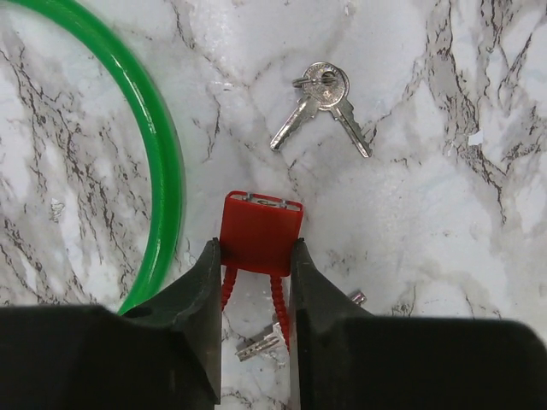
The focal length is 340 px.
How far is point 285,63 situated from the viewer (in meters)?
0.148

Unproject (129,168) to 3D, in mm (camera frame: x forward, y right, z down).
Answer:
(157, -69, -19)

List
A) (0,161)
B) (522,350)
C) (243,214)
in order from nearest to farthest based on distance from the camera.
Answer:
1. (522,350)
2. (243,214)
3. (0,161)

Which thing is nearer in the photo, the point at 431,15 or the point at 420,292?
the point at 431,15

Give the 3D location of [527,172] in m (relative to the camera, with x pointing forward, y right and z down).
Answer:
(0.157, 0.119, -0.017)

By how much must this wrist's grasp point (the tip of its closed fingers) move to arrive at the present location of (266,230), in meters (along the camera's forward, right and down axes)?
(-0.012, 0.002, -0.010)

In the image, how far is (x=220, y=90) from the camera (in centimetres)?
15.0

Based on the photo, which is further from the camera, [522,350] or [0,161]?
[0,161]

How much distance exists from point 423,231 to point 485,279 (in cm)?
4.2

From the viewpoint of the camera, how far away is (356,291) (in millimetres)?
169

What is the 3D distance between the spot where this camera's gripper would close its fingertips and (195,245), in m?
0.037

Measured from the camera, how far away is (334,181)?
0.158 m

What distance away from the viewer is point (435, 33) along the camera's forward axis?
0.145 meters

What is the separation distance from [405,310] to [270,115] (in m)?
0.119

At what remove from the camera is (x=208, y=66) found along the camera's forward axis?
148mm

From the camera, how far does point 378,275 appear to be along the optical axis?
0.549 feet

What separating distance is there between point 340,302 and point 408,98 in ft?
0.359

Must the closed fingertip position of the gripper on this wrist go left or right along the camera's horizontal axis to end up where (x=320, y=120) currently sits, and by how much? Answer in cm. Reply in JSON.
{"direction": "right", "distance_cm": 2.7}

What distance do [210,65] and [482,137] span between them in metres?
0.129

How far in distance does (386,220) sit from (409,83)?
0.064 m

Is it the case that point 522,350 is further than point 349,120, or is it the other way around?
point 349,120

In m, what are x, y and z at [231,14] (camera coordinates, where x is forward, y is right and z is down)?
(0.144, -0.019, -0.085)

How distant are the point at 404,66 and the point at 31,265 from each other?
8.03 inches

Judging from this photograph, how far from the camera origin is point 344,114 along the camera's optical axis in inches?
5.97

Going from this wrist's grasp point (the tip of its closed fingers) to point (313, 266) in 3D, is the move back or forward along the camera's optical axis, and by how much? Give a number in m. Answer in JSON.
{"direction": "back", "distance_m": 0.038}

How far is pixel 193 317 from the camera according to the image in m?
0.072

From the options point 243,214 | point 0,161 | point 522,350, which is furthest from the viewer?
point 0,161
